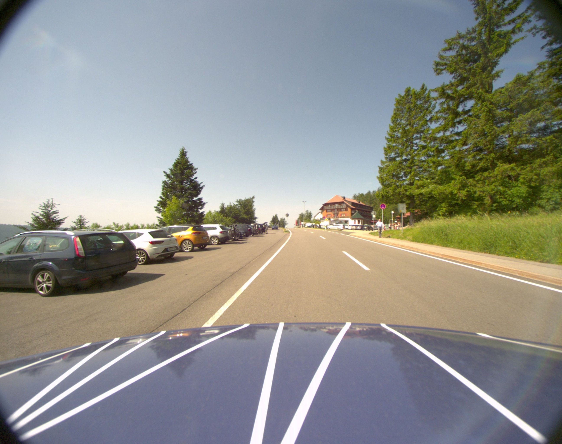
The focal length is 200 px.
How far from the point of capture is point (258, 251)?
1147 centimetres

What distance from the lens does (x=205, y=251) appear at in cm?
1240

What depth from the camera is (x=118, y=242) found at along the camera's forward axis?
5.60m

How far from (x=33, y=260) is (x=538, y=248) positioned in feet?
49.9

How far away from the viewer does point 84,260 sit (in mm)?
4600

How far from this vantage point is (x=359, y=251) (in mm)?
11038

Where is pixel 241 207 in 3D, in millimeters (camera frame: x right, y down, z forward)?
(-11019, -4471, 53229)

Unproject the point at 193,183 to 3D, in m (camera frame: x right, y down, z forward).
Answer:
(-11.09, -5.12, 24.72)

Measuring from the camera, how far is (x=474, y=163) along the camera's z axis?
1704cm

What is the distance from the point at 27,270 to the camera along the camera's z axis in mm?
4510

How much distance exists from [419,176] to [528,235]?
1712 centimetres

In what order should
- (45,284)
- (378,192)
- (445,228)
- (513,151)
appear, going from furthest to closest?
(378,192) > (513,151) > (445,228) > (45,284)

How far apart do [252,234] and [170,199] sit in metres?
9.98

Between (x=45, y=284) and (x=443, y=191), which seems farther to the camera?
(x=443, y=191)

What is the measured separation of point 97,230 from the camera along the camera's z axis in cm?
2399

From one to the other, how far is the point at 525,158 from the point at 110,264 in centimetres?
2749

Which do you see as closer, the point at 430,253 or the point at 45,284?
the point at 45,284

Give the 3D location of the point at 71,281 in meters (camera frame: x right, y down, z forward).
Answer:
(-4.70, 1.28, 4.39)

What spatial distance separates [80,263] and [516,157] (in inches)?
1064

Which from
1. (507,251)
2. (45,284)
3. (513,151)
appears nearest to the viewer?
(45,284)

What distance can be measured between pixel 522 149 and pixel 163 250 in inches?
1036

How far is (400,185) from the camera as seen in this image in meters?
25.6
